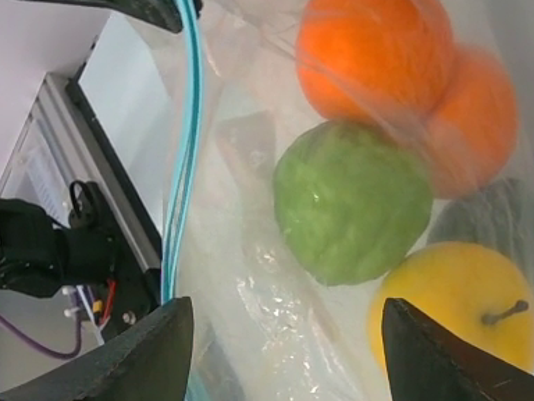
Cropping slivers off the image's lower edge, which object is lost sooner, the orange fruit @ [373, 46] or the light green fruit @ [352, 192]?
the light green fruit
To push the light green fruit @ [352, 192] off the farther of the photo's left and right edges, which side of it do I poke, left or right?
right
